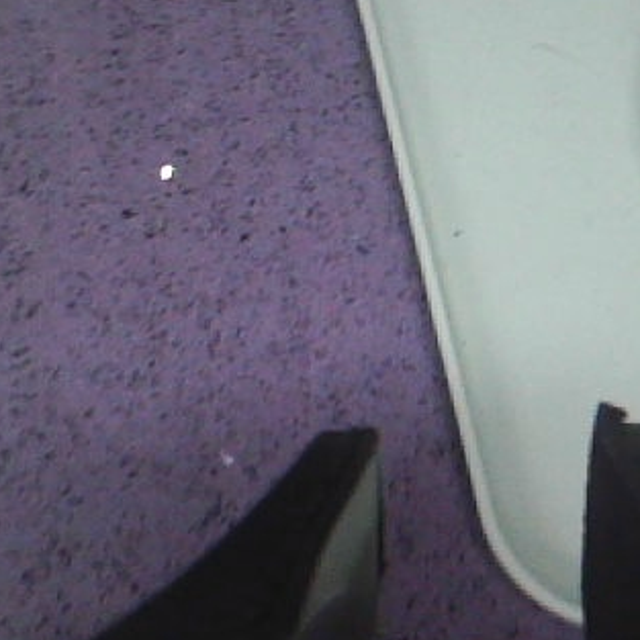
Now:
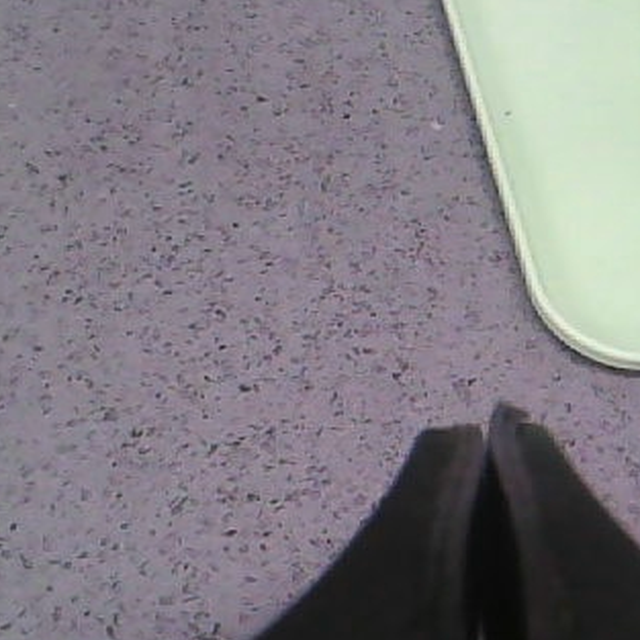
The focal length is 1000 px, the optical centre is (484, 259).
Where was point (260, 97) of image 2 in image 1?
[127, 209]
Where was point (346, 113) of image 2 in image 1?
[244, 233]
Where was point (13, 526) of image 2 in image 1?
out of view
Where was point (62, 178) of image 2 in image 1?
out of view
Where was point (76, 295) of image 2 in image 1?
out of view
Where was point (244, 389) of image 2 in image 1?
out of view
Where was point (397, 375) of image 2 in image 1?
out of view
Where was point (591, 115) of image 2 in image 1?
[562, 231]
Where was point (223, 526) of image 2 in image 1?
out of view
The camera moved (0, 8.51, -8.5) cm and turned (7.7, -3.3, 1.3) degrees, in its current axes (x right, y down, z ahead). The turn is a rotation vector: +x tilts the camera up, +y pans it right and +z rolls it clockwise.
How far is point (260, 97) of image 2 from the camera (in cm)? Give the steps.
In image 1: (127, 209)
Lens distortion: small
With the camera's turn undone = (127, 209) rotated by (-7.7, 3.3, -1.3) degrees = (190, 351)
Shift in y = 351 − 97 = 254 px
Pixels from centre = 351 − 259 = 92 px
Depth = (focal length × move down − pixels from centre × move ahead) / shift = (1000 × 8.51 − 92 × (-8.5)) / 254 = (8510 − (-782)) / 254 = 9292 / 254 = 36.6 cm
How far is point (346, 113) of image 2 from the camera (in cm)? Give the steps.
In image 1: (244, 233)
Lens distortion: small
With the camera's turn undone = (244, 233) rotated by (-7.7, 3.3, -1.3) degrees = (304, 372)
Shift in y = 372 − 113 = 259 px
Pixels from centre = 372 − 259 = 113 px
Depth = (focal length × move down − pixels from centre × move ahead) / shift = (1000 × 8.51 − 113 × (-8.5)) / 259 = (8510 − (-960.5)) / 259 = 9470.5 / 259 = 36.6 cm
